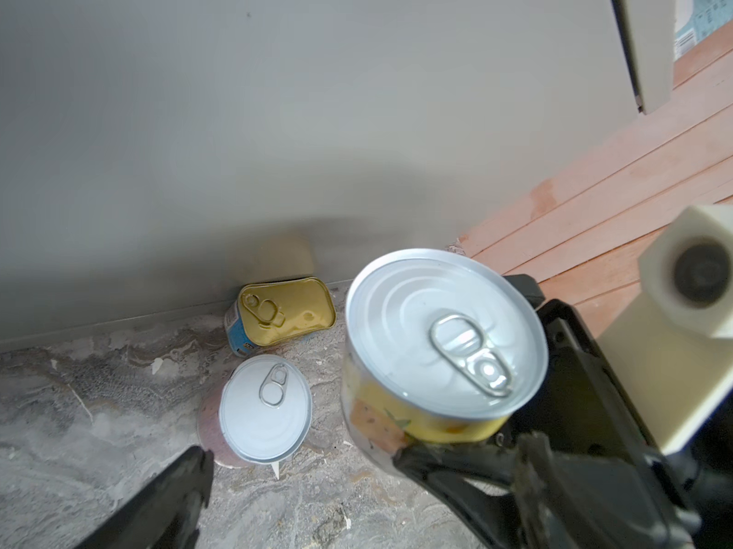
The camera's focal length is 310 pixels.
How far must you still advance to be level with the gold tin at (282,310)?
191 mm
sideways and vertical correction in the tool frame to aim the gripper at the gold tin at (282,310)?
left: 69 mm and down: 67 mm
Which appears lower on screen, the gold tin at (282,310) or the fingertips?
the fingertips
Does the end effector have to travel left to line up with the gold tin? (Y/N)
Y
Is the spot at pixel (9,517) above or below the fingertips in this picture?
below
